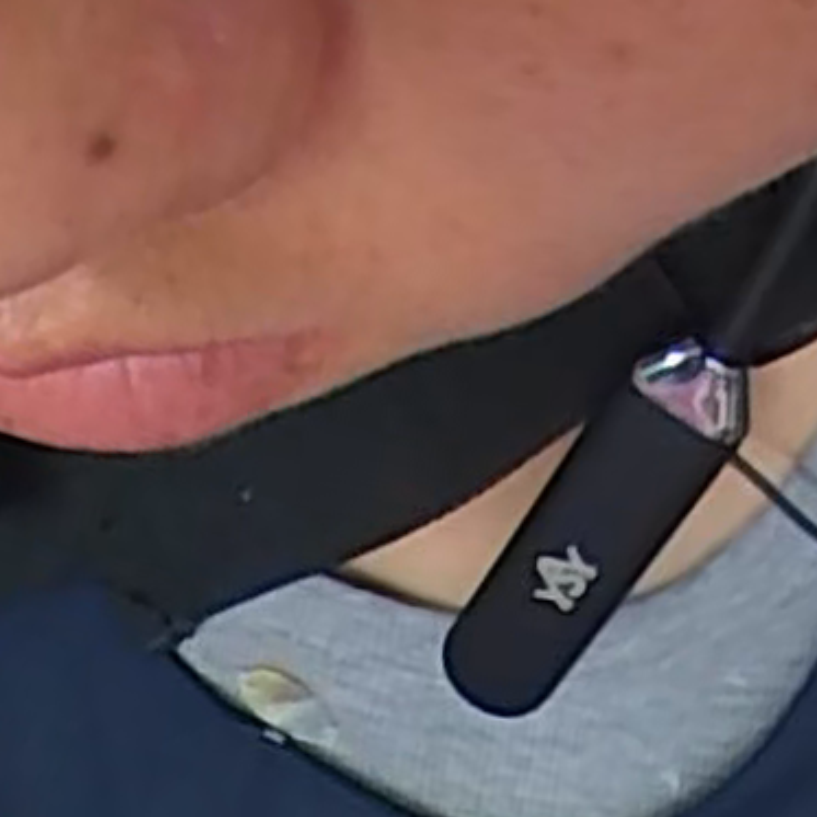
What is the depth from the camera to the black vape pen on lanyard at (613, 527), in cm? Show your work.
Edges: (718, 358), (463, 698)
True size parallel to the image plane ≈ 6.1 cm
Size in the image = √((718 − 463)² + (698 − 358)²) = 425 px
Focal length ≈ 1660 px
Distance from the camera = focal length × true size / size in the image = 1660 × 6.1 / 425 = 23.8 cm
